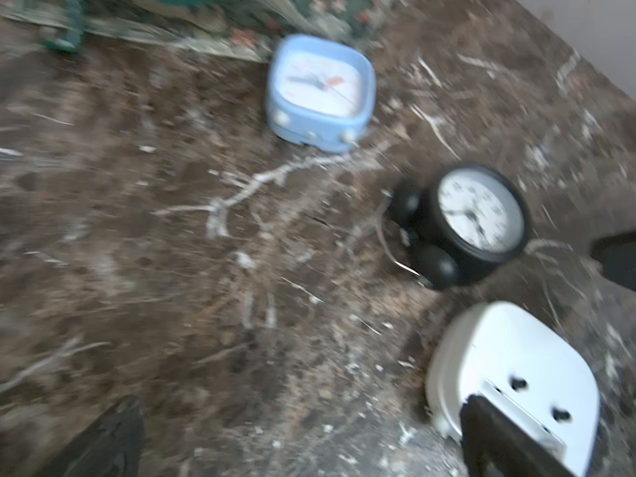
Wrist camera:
Straight-line range from the fingertips to the black alarm clock: 20.0cm.
